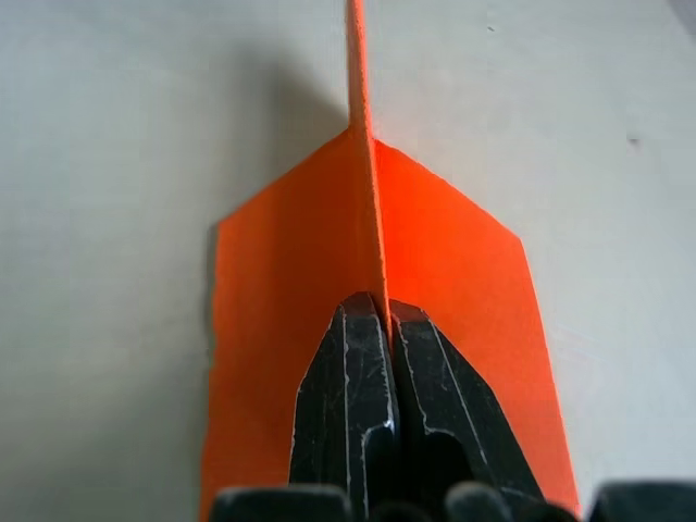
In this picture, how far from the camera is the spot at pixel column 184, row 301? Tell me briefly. Roughly 10.9 cm from the viewpoint.
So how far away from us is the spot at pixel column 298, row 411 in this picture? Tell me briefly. 6.4 cm.
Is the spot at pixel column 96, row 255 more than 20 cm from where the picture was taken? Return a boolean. False
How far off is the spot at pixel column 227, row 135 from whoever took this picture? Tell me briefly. Estimated at 13.0 cm.
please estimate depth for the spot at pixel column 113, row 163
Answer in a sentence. The spot at pixel column 113, row 163 sits about 12.0 cm away.
